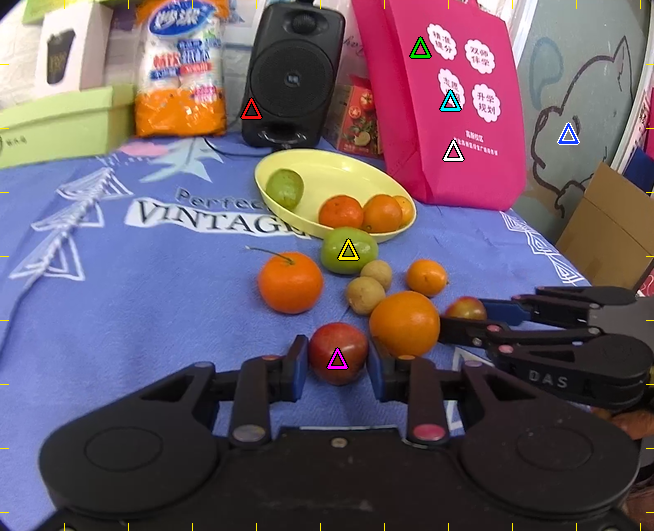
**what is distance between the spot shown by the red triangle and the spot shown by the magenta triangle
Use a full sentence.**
Measured point to point, the spot shown by the red triangle and the spot shown by the magenta triangle are 38.1 cm apart.

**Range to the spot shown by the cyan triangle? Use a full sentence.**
The range from the camera to the spot shown by the cyan triangle is 39.2 cm.

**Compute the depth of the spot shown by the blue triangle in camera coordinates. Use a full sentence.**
Measured from the camera, the spot shown by the blue triangle is 70.3 cm away.

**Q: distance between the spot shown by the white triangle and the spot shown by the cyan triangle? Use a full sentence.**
distance from the spot shown by the white triangle to the spot shown by the cyan triangle is roughly 8.5 cm

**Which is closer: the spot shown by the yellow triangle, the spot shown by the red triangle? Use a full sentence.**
Out of the spot shown by the yellow triangle and the spot shown by the red triangle, closest to the camera is the spot shown by the yellow triangle.

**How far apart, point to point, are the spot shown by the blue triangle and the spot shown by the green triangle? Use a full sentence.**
The estimated distance from the spot shown by the green triangle to the spot shown by the blue triangle is 73.9 cm.

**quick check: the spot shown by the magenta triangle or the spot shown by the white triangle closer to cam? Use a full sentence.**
The nearer to the camera, of the spot shown by the magenta triangle and the spot shown by the white triangle, is the spot shown by the magenta triangle.

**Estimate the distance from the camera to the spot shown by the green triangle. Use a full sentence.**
From the lens, the spot shown by the green triangle is about 36.0 cm away.

